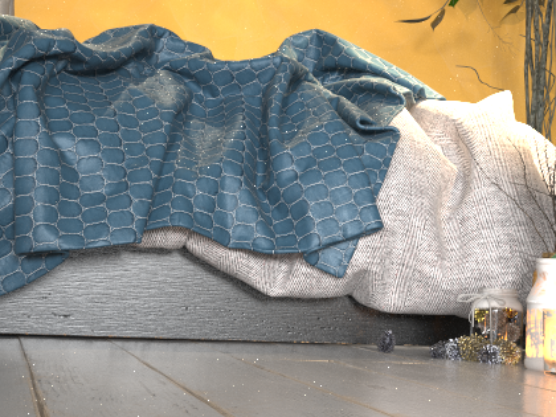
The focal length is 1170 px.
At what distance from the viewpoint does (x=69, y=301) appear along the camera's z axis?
224 centimetres

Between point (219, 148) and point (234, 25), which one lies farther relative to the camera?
point (234, 25)

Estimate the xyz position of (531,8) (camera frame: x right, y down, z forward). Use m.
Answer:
(0.96, -0.76, 4.34)

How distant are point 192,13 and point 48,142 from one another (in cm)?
248

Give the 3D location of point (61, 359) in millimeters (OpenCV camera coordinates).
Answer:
(-296, 206, 1706)

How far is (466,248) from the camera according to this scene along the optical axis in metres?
2.24

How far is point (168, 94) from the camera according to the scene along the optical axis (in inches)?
91.7

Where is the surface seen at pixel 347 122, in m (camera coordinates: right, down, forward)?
(0.14, -0.18, 2.40)

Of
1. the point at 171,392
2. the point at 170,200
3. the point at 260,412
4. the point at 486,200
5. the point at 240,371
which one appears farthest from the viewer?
the point at 486,200

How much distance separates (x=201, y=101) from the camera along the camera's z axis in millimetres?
2462

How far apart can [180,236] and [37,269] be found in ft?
0.82

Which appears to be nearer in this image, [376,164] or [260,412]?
[260,412]

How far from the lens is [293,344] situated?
2311 mm

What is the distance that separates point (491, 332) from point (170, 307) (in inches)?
24.1

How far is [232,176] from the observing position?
220 cm

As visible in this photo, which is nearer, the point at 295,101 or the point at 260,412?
the point at 260,412

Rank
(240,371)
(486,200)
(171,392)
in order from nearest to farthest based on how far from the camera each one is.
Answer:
(171,392) < (240,371) < (486,200)

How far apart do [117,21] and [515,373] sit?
298 centimetres

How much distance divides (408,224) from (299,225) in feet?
0.69

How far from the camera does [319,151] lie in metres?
2.24

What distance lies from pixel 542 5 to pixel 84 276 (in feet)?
10.3

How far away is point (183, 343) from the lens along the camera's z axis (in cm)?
223

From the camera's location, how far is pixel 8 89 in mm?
2160
